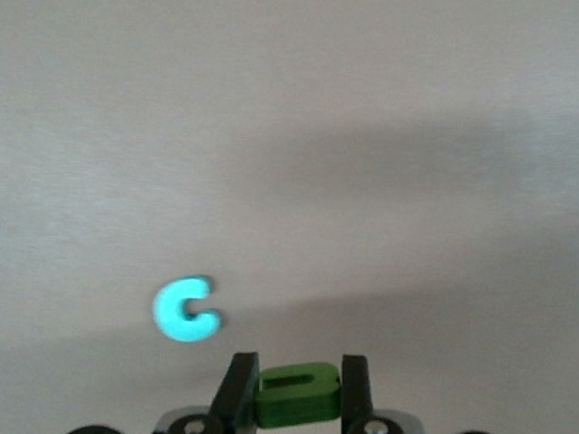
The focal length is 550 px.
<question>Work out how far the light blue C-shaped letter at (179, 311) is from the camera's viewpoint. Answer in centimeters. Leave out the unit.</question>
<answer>22.0</answer>
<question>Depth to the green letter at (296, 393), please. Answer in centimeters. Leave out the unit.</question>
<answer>15.2</answer>
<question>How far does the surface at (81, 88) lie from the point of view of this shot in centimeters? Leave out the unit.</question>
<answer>22.0</answer>
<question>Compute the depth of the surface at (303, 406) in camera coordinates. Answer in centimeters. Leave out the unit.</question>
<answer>14.9</answer>
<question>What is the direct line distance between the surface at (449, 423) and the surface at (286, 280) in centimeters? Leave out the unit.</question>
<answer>9.3</answer>
